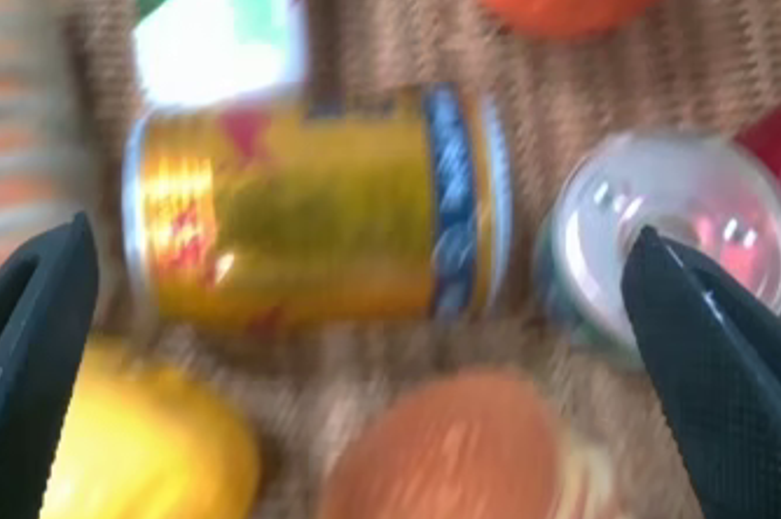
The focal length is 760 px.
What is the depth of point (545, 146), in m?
0.26
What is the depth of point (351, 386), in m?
0.24
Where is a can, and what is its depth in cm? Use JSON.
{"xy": [316, 211], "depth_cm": 18.5}
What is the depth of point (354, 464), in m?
0.20
